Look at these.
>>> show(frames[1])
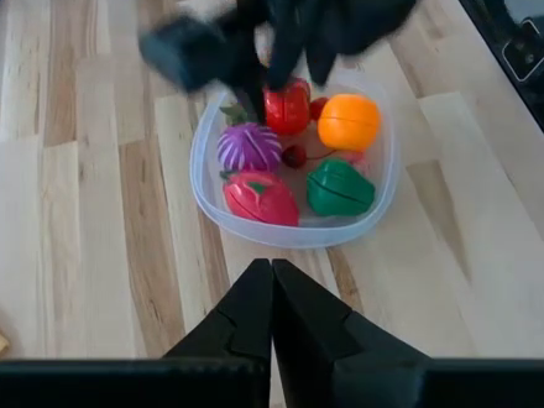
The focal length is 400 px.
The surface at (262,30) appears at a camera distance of 24cm.
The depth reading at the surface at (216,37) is 22cm.
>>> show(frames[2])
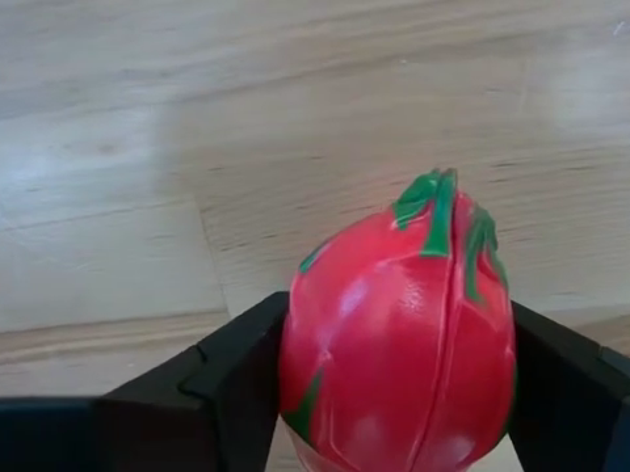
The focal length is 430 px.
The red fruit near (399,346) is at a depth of 7cm.
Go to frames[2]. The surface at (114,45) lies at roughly 9cm from the camera.
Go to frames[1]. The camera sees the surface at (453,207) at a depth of 36cm.
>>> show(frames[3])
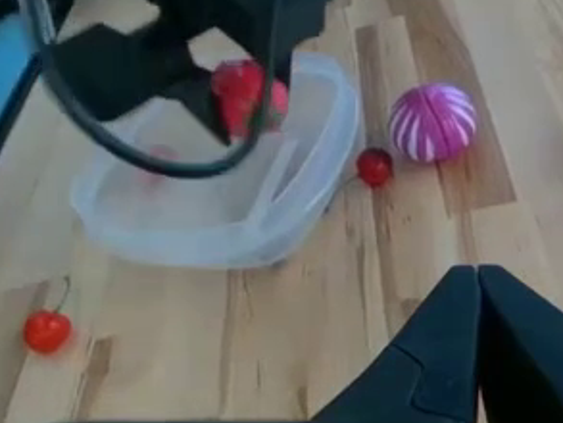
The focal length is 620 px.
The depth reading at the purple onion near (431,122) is 38cm.
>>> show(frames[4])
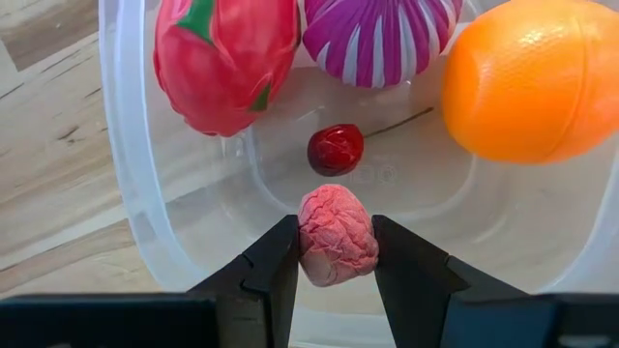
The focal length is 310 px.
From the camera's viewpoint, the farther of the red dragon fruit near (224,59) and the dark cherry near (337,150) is the dark cherry.
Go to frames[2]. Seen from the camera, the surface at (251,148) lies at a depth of 10cm.
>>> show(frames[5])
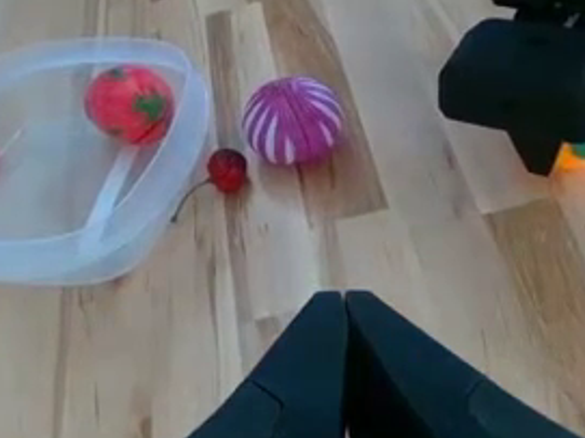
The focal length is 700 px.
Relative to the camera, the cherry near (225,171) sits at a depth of 40cm.
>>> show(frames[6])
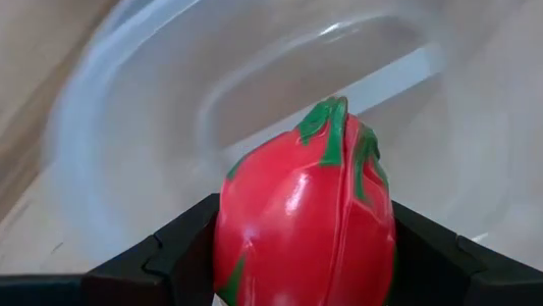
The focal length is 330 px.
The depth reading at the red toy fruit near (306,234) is 7cm.
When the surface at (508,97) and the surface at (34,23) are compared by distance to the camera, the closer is the surface at (34,23).
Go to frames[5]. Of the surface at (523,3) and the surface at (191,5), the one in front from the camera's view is the surface at (523,3).
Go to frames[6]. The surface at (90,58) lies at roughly 11cm from the camera.
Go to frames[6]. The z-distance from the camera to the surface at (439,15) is 12cm.
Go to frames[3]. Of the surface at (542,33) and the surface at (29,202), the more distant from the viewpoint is the surface at (29,202).
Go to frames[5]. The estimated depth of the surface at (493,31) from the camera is 30cm.
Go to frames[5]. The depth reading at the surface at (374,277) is 35cm.
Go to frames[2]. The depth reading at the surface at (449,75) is 9cm.
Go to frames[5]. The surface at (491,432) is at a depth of 6cm.
